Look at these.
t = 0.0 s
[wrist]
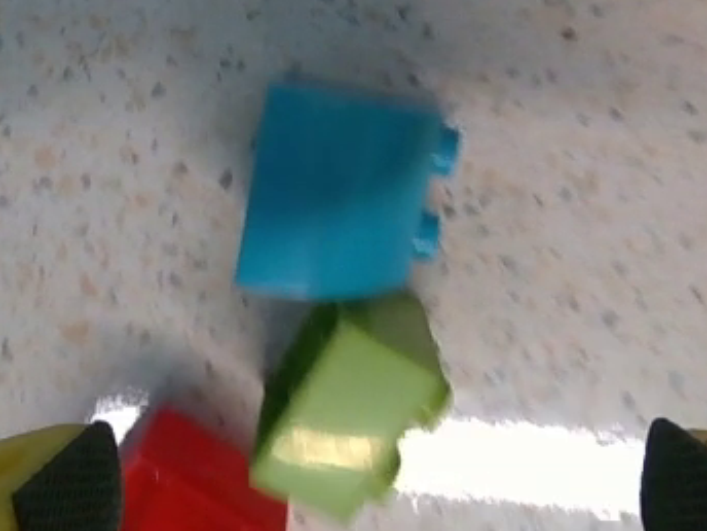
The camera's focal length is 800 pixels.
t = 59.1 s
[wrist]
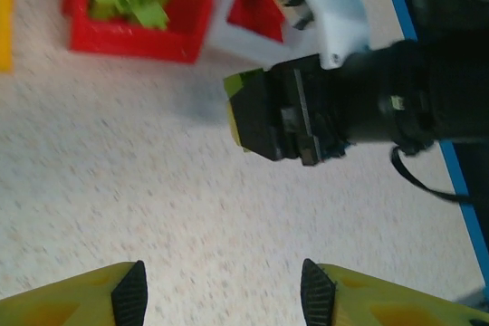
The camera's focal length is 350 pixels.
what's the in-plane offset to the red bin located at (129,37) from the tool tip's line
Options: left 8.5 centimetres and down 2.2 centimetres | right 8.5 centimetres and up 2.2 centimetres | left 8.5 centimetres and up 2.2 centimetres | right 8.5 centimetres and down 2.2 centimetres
left 8.5 centimetres and up 2.2 centimetres
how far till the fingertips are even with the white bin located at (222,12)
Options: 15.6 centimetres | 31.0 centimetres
31.0 centimetres
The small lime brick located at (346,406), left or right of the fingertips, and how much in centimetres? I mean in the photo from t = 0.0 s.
Left 0.6 centimetres.
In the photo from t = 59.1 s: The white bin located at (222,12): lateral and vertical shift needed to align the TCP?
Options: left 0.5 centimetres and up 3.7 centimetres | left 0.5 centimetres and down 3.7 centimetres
left 0.5 centimetres and up 3.7 centimetres
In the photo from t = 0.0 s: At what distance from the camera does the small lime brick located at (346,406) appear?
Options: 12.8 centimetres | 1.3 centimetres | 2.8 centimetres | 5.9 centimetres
12.8 centimetres
